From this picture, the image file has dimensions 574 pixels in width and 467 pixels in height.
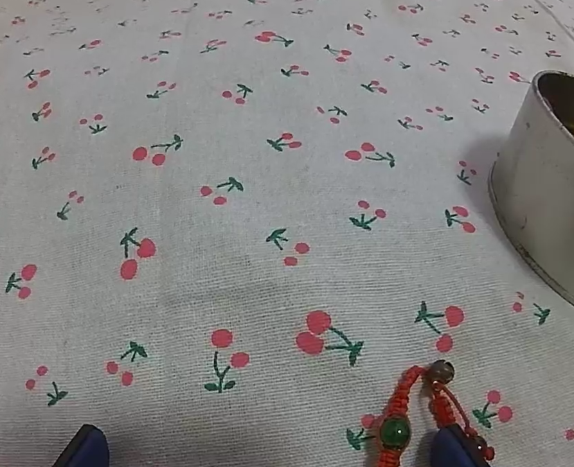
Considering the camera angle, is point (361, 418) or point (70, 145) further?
point (70, 145)

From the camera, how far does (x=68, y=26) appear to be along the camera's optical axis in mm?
239

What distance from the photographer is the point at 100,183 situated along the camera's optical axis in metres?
0.145

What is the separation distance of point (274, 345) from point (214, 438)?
0.030 meters

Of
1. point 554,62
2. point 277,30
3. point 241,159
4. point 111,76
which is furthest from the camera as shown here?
point 554,62

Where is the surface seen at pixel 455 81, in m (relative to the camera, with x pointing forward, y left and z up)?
(0.215, -0.092, 0.088)

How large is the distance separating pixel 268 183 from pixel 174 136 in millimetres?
43

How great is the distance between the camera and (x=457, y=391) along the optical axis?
10.5 centimetres

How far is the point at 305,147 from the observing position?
158 mm

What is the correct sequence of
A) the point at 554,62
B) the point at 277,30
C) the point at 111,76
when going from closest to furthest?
the point at 111,76 → the point at 277,30 → the point at 554,62

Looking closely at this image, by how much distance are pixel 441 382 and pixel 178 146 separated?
120 mm

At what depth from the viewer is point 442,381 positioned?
0.348 ft

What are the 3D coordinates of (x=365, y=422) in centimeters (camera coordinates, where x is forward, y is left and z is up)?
(10.2, -2.1, -4.8)

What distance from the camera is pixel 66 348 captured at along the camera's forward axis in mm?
114

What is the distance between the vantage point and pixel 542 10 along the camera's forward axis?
295 millimetres

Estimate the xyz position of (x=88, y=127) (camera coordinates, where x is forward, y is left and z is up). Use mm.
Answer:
(161, 81, 47)

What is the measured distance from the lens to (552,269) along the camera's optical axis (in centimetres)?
12.9

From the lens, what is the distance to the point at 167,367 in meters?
0.111

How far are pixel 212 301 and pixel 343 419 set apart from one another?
5.0cm

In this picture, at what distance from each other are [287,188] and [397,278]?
0.157ft

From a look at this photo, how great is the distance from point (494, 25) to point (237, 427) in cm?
32.6

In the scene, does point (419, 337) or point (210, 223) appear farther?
point (210, 223)
